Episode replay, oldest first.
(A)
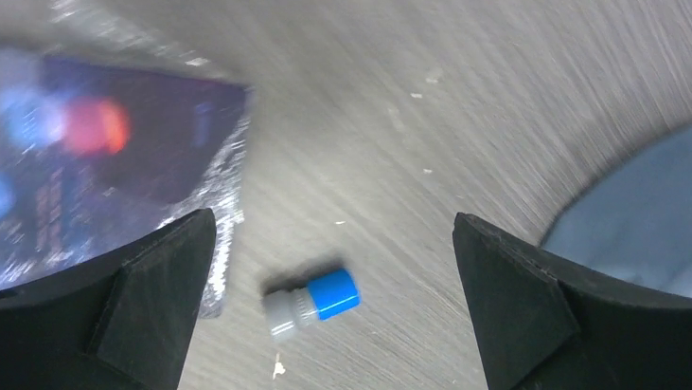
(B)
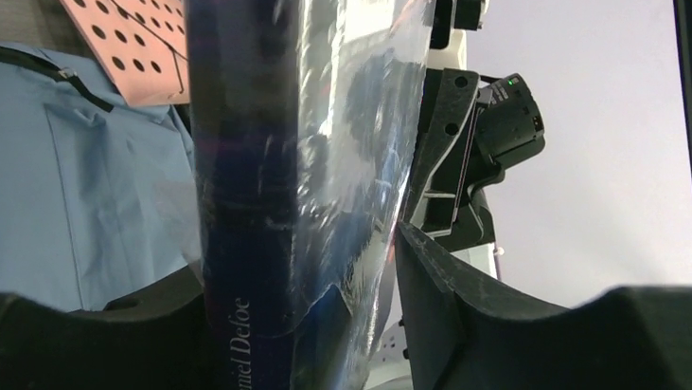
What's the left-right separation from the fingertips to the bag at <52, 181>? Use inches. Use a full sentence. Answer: Centering the tool tip on the bag at <52, 181> calls for a sideways translation of 10.0 in left.
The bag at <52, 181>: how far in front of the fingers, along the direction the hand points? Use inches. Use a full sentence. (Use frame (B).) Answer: Projected onto the approach axis, the distance from the fingertips to the bag at <52, 181> comes to 5.8 in.
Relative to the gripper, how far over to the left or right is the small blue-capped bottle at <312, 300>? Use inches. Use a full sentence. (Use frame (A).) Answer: With respect to the gripper tips, the lateral displacement of the small blue-capped bottle at <312, 300> is 0.6 in left.
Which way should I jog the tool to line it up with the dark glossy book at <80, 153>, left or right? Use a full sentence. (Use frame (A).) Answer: Relative to my fingers, the dark glossy book at <80, 153> is on my left.
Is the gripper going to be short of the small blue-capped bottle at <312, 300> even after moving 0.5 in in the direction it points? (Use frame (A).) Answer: Yes
